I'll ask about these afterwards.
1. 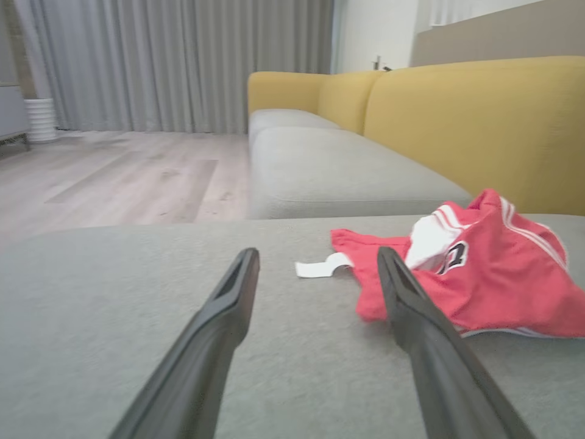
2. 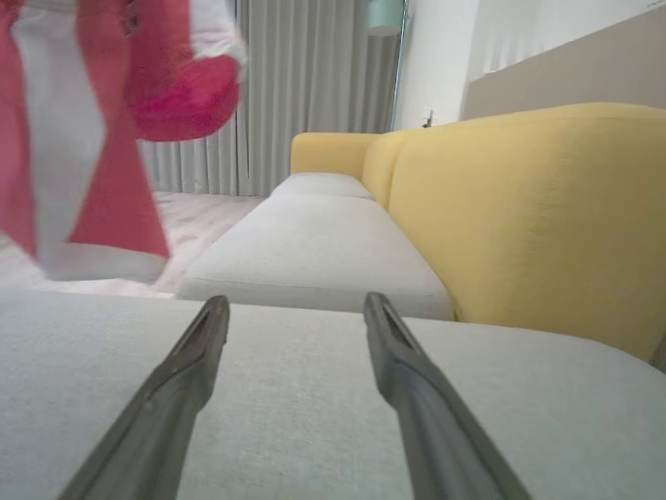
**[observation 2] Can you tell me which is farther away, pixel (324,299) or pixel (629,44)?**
Pixel (629,44)

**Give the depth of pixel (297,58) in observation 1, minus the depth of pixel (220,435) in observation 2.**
3.2 m

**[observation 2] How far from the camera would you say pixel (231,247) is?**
Roughly 0.8 m

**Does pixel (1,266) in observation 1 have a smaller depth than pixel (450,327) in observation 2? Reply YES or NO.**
YES

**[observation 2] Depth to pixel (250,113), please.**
Roughly 3.5 m

